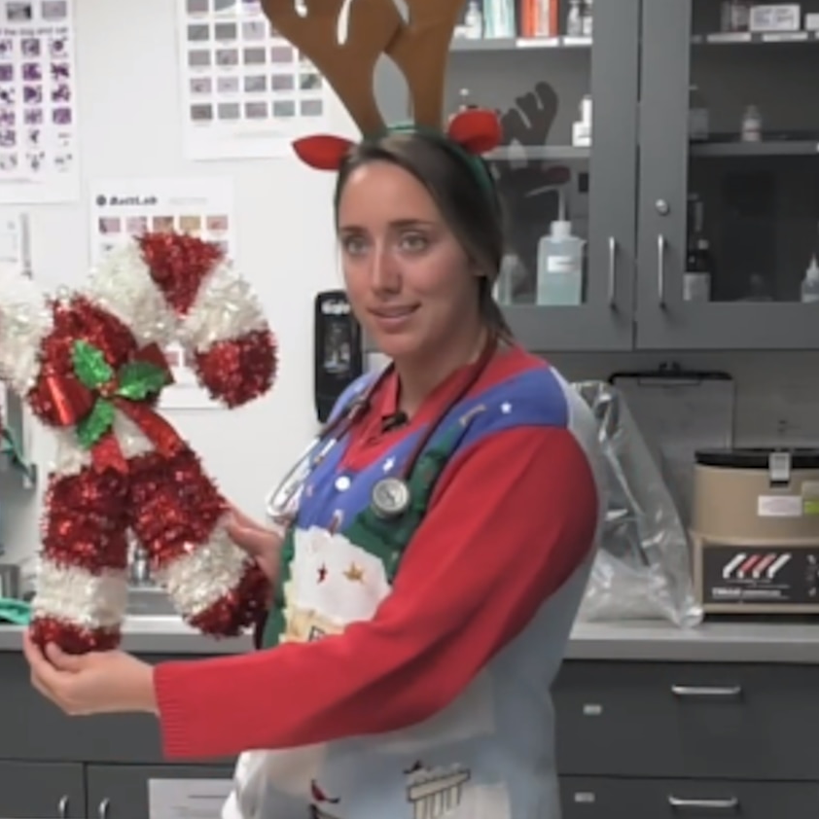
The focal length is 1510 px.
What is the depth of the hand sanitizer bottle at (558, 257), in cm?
270.3
